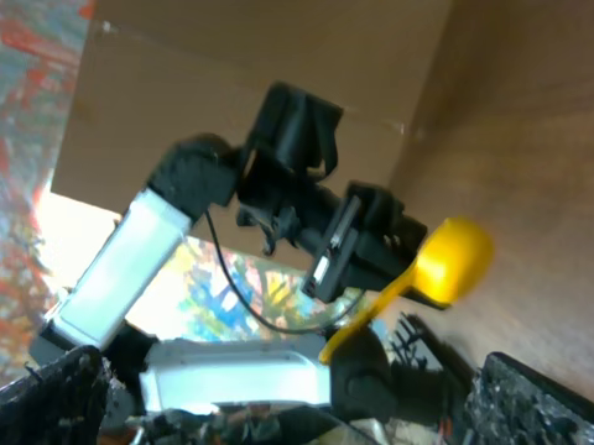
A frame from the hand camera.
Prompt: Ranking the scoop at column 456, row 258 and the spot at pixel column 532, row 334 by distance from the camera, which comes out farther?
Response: the spot at pixel column 532, row 334

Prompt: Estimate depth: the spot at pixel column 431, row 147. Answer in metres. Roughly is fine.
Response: 0.78 metres

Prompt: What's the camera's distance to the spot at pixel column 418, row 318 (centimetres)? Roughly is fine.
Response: 63 centimetres

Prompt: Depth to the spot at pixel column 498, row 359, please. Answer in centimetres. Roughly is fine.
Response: 9 centimetres

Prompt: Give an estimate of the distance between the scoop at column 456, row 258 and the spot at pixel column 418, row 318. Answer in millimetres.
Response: 394 millimetres

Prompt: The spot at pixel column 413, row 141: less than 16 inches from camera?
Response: no

